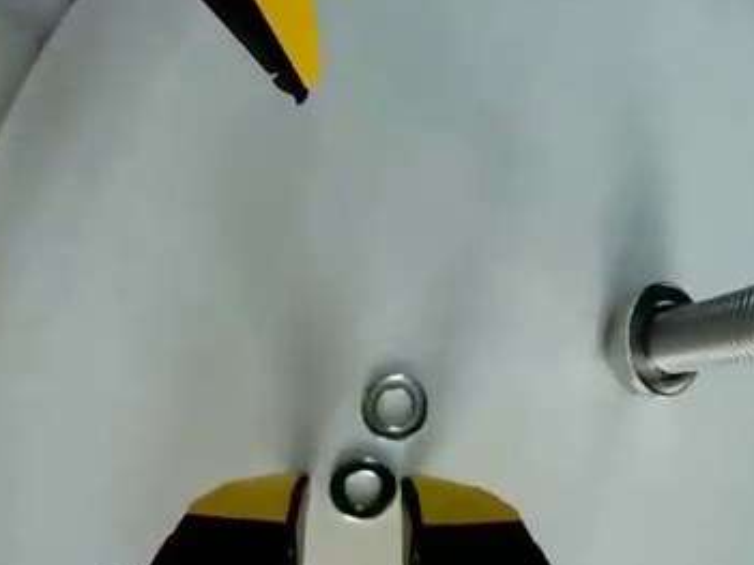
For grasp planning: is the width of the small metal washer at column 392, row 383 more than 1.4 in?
No.
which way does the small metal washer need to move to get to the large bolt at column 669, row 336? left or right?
Right.
